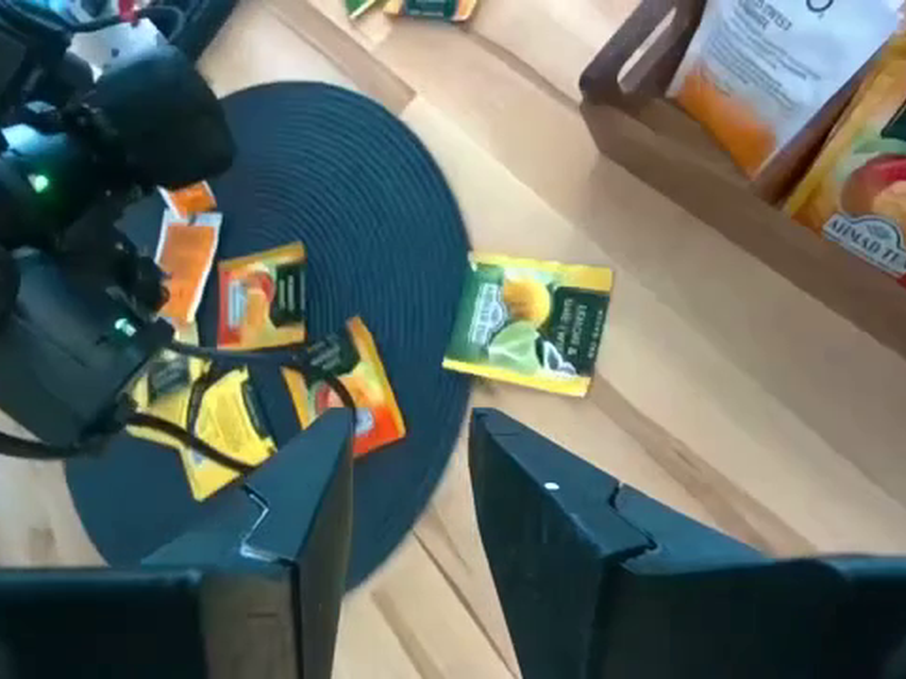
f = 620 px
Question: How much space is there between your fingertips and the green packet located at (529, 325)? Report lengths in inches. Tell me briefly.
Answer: About 8.7 in straight-line.

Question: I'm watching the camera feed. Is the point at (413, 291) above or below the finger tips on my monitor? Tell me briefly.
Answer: The point at (413, 291) appears above the finger tips in the photo.

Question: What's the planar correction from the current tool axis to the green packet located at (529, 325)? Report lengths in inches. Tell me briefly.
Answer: It's 2.9 in to the right and 2.0 in down.

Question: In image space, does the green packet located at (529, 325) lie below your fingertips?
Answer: No.

